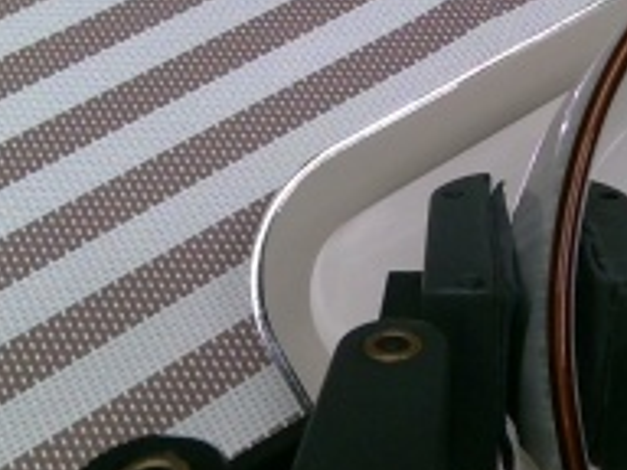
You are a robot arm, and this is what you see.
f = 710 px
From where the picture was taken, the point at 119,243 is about 171 mm away.
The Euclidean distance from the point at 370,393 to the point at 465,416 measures 16 mm.
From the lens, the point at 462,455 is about 76 mm away.
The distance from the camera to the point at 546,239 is 74 mm.
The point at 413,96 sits 174 mm from the camera.
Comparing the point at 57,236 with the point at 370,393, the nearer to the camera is the point at 370,393.
